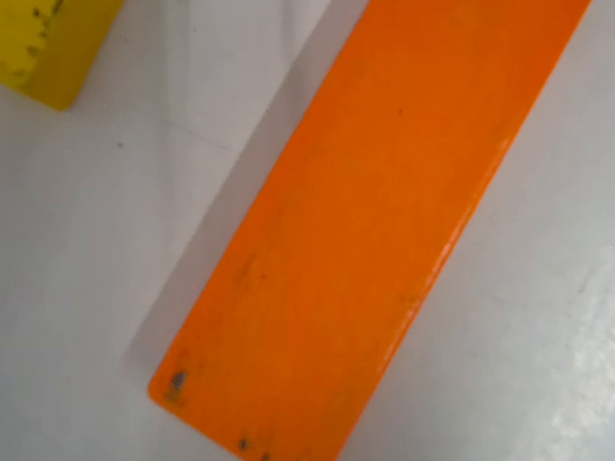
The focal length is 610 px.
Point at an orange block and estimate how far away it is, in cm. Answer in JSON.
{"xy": [285, 343], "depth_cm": 8.7}
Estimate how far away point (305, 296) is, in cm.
8.8
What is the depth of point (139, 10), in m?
0.10
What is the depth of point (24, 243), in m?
0.10
